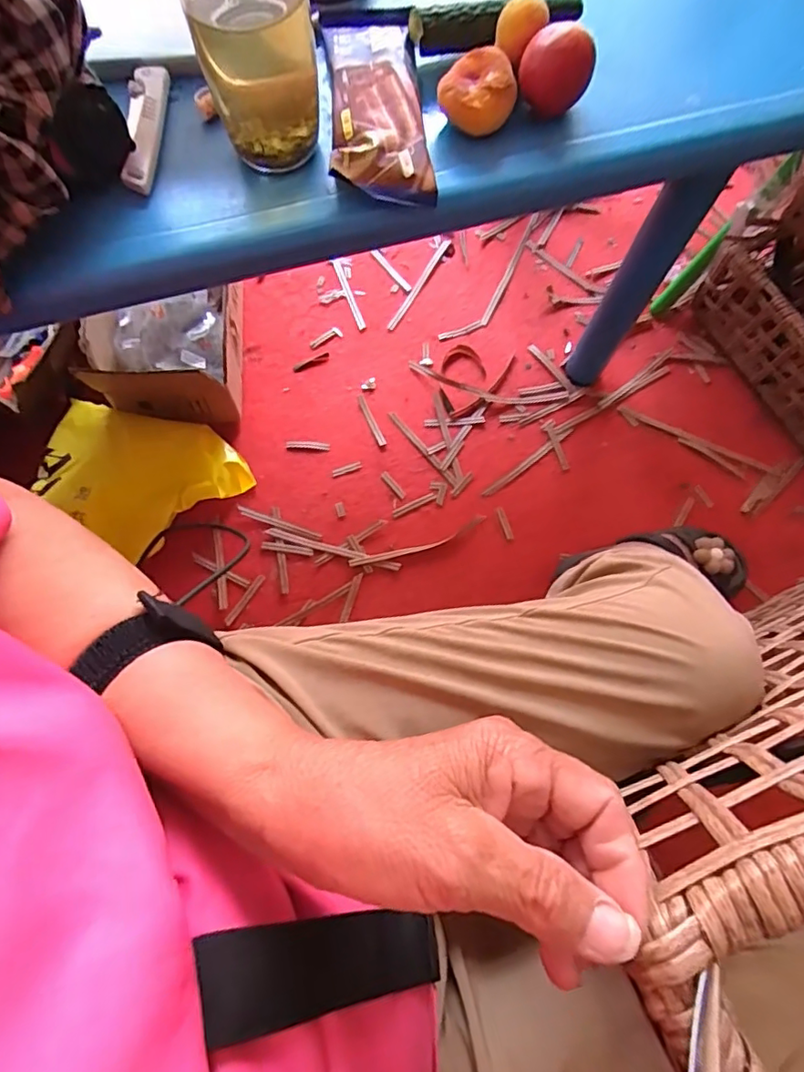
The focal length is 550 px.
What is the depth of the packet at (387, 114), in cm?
42.2
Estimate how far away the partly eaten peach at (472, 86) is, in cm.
41.7
